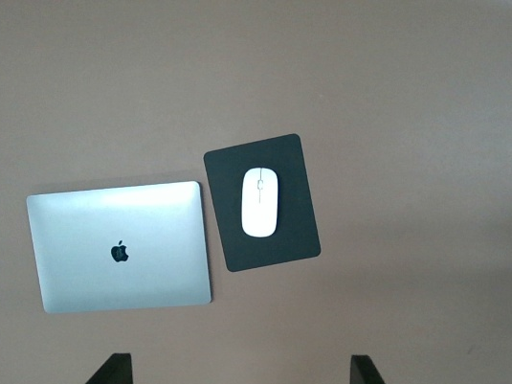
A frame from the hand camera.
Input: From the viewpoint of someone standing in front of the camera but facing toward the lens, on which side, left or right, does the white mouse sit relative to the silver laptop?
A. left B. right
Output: A
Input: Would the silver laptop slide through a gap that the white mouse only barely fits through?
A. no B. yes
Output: A
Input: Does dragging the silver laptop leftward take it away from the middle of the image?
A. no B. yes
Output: B
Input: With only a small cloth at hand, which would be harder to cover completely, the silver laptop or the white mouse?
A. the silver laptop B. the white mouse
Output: A
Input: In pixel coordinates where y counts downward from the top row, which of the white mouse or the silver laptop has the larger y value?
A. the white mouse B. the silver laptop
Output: B
